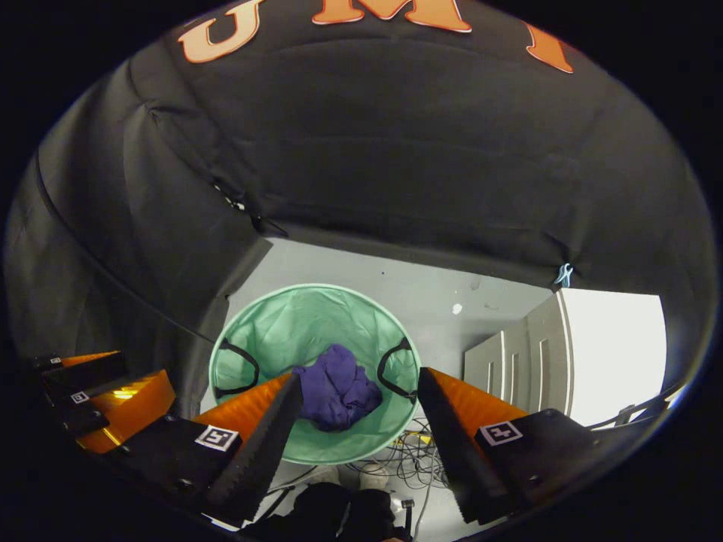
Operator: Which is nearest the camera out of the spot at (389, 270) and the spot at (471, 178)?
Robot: The spot at (471, 178)
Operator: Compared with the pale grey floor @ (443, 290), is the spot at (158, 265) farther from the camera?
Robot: No
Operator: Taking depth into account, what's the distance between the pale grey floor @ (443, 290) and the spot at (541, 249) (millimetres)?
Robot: 489 millimetres
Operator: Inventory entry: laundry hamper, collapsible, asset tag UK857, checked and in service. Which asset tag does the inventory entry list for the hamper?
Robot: UK857
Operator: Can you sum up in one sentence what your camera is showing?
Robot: A fisheye view past orange and black gripper parts shows a round fabric basket holding a crumpled cloth, with a white drawer unit to the right and dark fabric hung behind.
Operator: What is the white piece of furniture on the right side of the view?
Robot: A drawer unit
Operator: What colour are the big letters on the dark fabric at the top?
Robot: Orange
